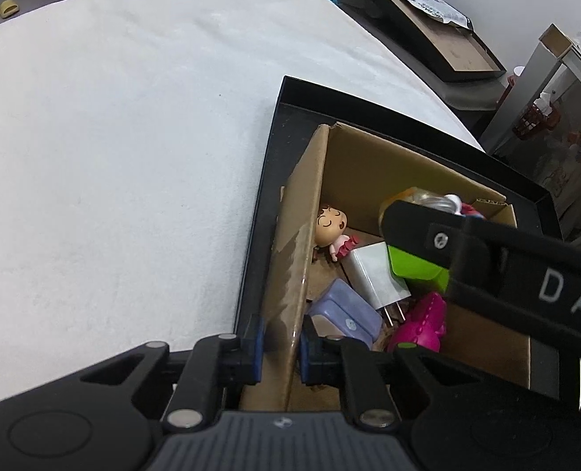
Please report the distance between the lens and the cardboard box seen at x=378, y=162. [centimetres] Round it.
19 cm

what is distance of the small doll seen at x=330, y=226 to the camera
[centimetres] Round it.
21 cm

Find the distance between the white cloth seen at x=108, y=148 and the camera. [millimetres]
232 mm

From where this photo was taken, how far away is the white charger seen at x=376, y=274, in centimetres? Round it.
21 cm

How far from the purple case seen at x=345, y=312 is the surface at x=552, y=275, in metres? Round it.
0.13 m

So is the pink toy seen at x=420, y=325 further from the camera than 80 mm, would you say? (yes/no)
yes

